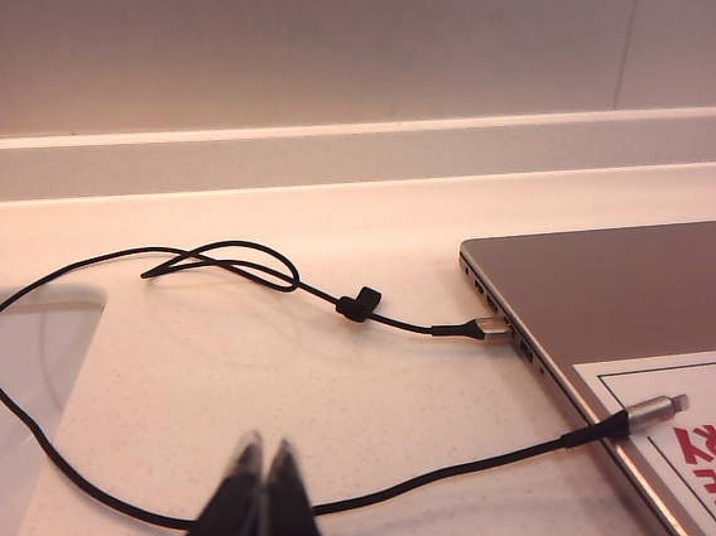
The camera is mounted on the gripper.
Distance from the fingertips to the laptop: twenty-six centimetres.
